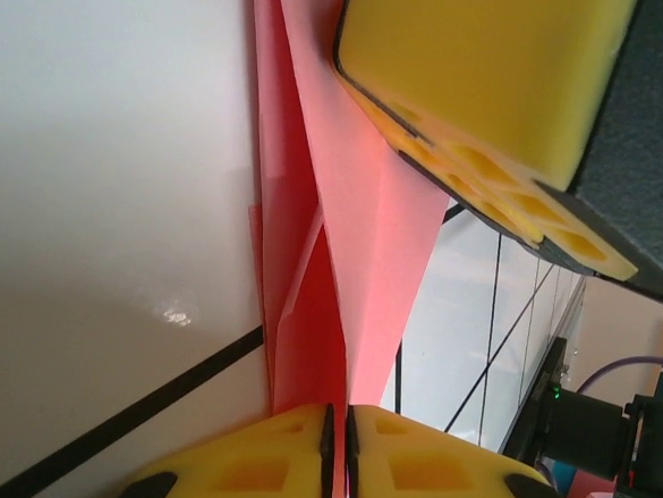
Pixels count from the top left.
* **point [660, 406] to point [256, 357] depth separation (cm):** 26
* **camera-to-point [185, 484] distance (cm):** 6
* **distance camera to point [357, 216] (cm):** 10
